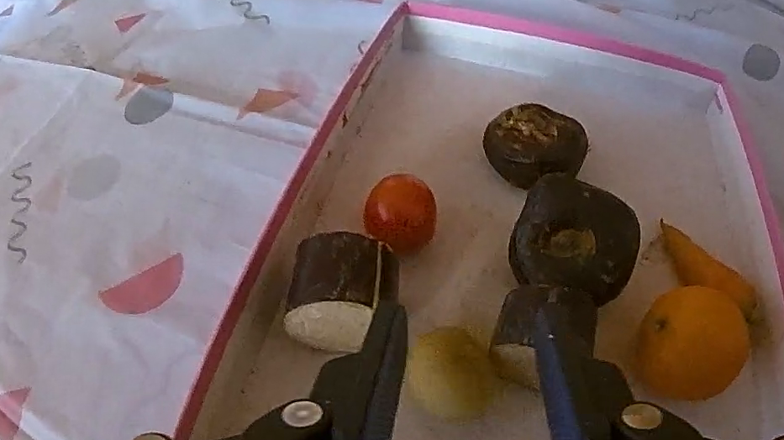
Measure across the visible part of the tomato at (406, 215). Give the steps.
Real size ~ 2.7 cm
Edges: (370, 190), (434, 235)
Size in pixels = sqrt((434 - 370)**2 + (235 - 190)**2) = 78 px
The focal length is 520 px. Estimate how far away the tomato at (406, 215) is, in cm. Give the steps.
Distance = focal length * real size / size in pixels = 520 * 2.7 / 78 = 18.0 cm
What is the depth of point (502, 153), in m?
0.211
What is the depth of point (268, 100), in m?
0.246
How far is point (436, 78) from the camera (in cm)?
26.6
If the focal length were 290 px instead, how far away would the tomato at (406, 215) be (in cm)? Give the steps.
Distance = focal length * real size / size in pixels = 290 * 2.7 / 78 = 10.0 cm
